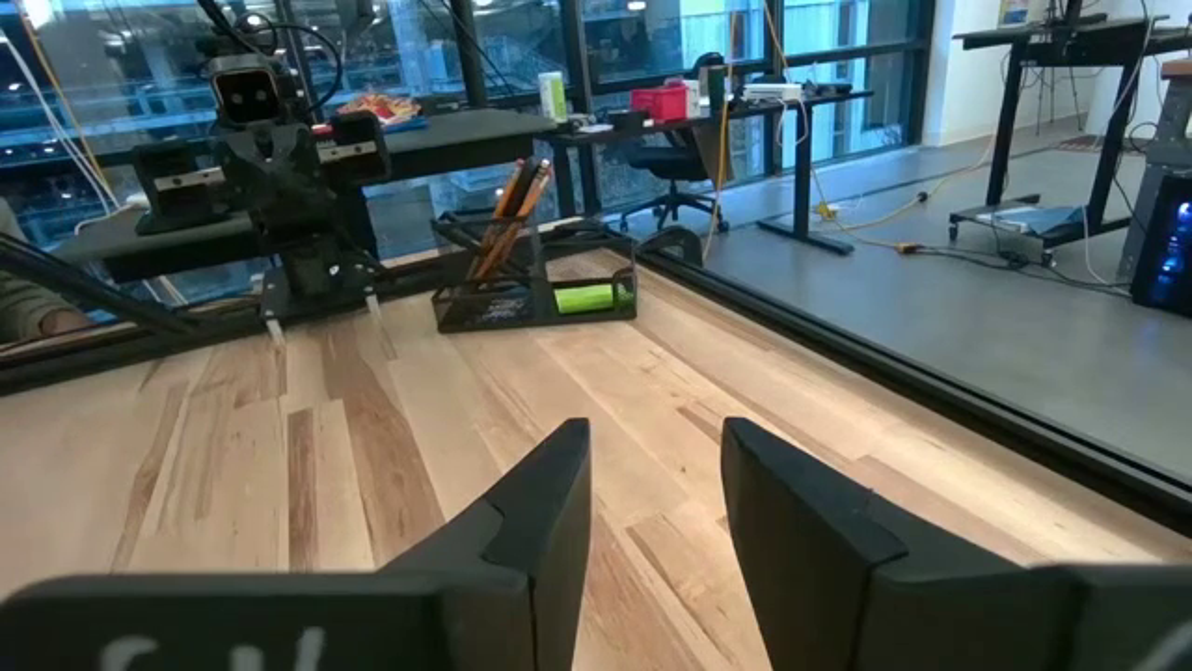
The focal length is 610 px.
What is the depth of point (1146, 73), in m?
2.412
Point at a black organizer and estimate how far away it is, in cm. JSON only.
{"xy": [507, 301], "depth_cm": 61.6}
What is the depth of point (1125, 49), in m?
2.326
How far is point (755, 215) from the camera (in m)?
3.636
